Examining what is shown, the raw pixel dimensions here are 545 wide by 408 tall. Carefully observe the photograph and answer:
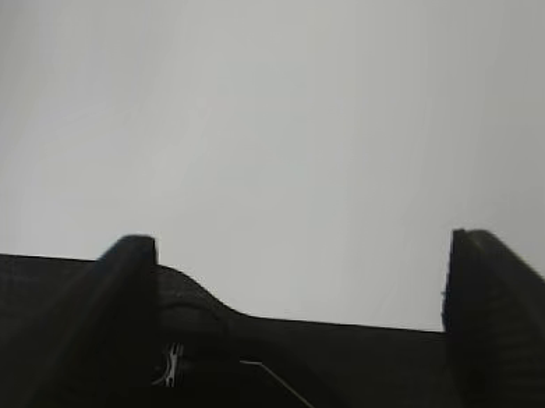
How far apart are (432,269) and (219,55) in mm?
173

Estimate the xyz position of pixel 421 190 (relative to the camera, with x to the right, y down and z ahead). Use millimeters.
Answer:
(82, -8, 375)

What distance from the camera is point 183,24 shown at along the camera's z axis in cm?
40.5

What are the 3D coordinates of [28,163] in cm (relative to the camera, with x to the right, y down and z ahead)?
(-14.2, -2.4, 41.0)

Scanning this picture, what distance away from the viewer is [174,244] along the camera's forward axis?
393 mm

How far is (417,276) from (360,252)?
0.033 metres

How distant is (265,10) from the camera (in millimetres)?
398

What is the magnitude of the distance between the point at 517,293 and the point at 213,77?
12.78 inches

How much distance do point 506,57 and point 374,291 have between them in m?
0.151

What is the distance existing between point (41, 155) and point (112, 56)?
0.234 feet

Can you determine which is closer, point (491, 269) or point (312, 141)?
point (491, 269)

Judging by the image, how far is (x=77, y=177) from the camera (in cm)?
40.5

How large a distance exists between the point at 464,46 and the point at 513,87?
0.036m

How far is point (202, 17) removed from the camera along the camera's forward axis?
40.3cm

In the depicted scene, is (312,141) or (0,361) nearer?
(0,361)

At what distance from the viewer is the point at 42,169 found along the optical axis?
40.9 cm

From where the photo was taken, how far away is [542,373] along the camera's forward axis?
0.080 metres

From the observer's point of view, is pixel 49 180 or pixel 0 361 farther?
pixel 49 180

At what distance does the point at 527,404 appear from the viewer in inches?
3.36

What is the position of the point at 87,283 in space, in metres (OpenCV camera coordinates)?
(-0.026, 0.011, 0.101)

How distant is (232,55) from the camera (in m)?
0.399
